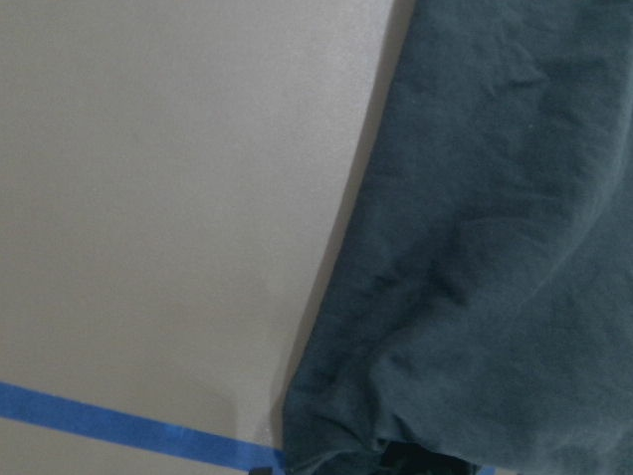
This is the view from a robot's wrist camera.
Prompt: Can you measure pixel (459, 233) to pixel (206, 233)? I need it in cm. A rough figure will do. Say it as you would aloud.
Response: eleven centimetres

Prompt: Which of pixel (252, 422) and pixel (527, 357) is the camera farther from?
Response: pixel (527, 357)

Prompt: the depth at pixel (205, 212)? I need it in cm. A rough figure will do. Say it as you would aloud.
Response: seventeen centimetres

Prompt: What's the length of the vector from pixel (272, 261) to pixel (252, 422)? I need it in cm. A rough figure will do. Say it as you would aloud.
Response: six centimetres

Prompt: Based on this photo, what's the distance between pixel (527, 357) and pixel (187, 91)? I need it in cm. A rough figure will do. Say it as you would aloud.
Response: twenty centimetres

Prompt: Check: pixel (187, 91) nearer than 10 centimetres to camera?
Response: no

